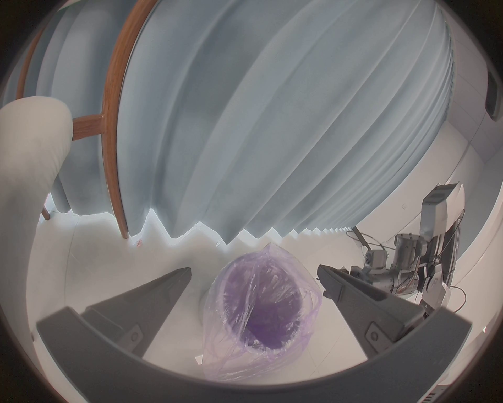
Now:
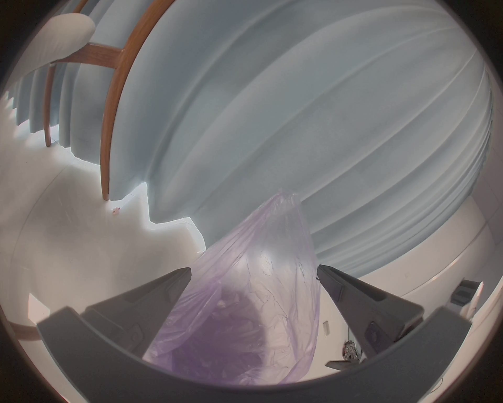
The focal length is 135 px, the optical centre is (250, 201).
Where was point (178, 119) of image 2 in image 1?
[165, 147]
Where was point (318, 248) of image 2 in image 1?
[313, 208]
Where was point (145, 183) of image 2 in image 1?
[151, 209]
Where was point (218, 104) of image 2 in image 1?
[201, 131]
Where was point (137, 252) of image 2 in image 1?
[172, 267]
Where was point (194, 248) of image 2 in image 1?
[213, 243]
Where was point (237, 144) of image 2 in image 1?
[223, 154]
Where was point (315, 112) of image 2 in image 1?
[276, 107]
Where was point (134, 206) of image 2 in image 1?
[152, 232]
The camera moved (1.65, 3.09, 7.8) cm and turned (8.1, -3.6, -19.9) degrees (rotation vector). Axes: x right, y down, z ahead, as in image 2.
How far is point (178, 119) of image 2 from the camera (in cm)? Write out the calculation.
Match in image 1: (165, 147)
Lens distortion: too large to triangulate
Depth by eye: about 26.5 cm
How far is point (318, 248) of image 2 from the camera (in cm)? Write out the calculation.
Match in image 1: (313, 208)
Lens distortion: too large to triangulate
Depth by eye: about 52.3 cm
